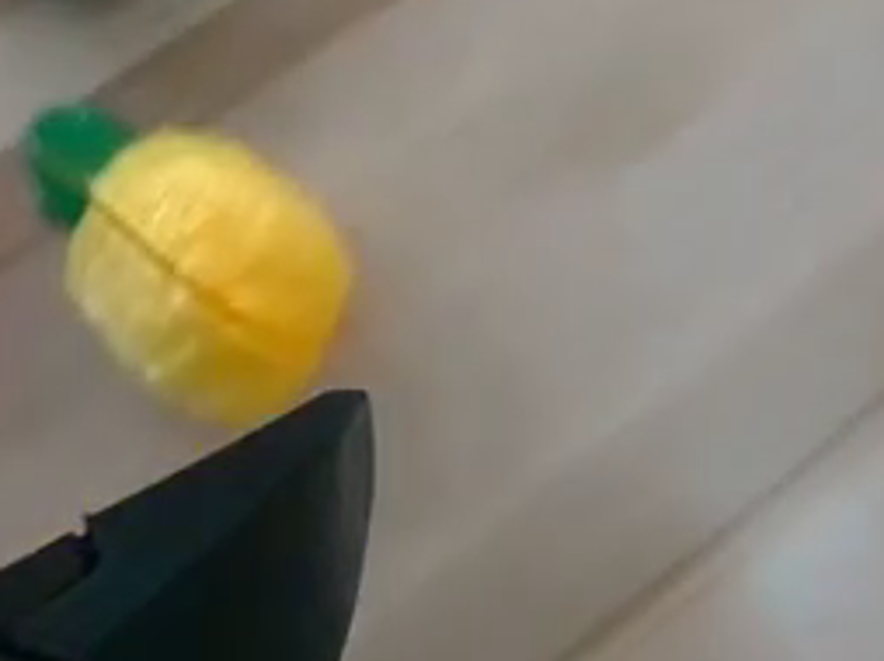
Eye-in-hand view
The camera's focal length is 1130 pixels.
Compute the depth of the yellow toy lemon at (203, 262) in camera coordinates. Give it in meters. Approx. 0.210 m.
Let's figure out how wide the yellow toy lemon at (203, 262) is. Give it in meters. Approx. 0.047 m.
